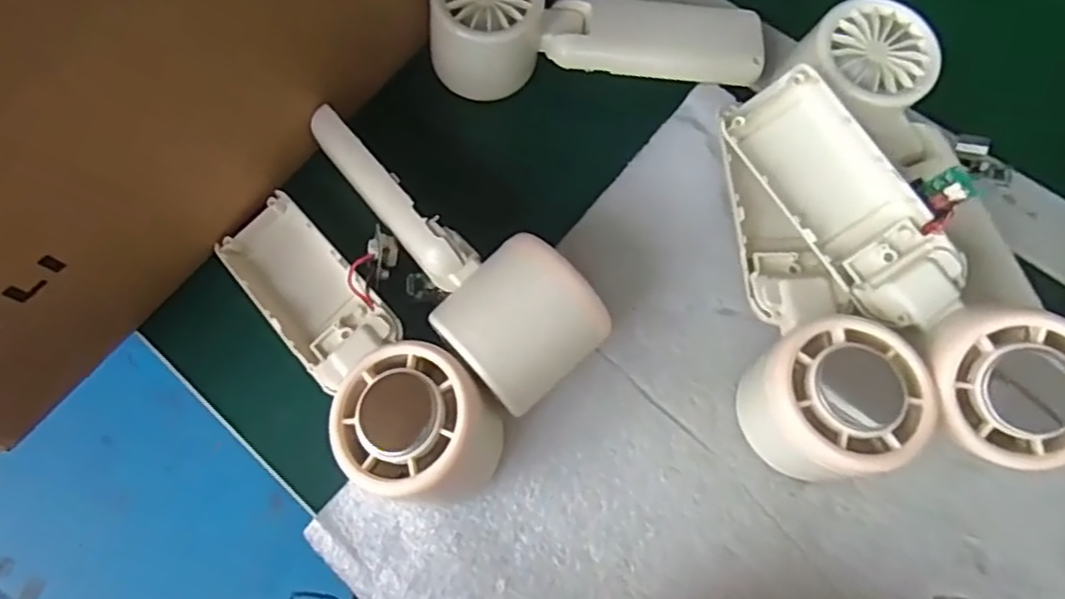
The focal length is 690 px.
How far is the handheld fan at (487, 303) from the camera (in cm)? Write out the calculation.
Opposite edges: (321, 106), (566, 376)
True size ≈ 15.9 cm
Size in pixels = √((566 - 321)² + (376 - 106)²) = 365 px
Distance from the camera = focal length · true size / size in pixels = 690 · 15.9 / 365 = 30.1 cm
